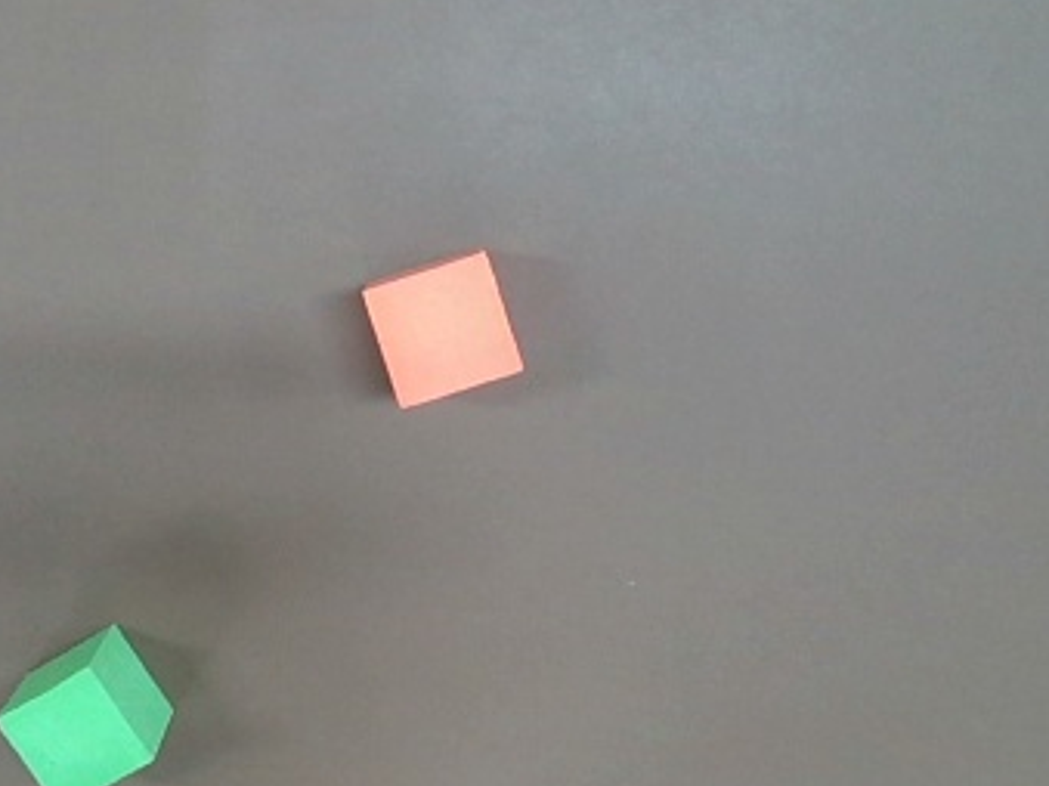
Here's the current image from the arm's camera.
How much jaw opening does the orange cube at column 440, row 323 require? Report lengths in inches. 2.4 inches.
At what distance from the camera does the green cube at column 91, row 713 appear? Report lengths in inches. 24.1 inches.
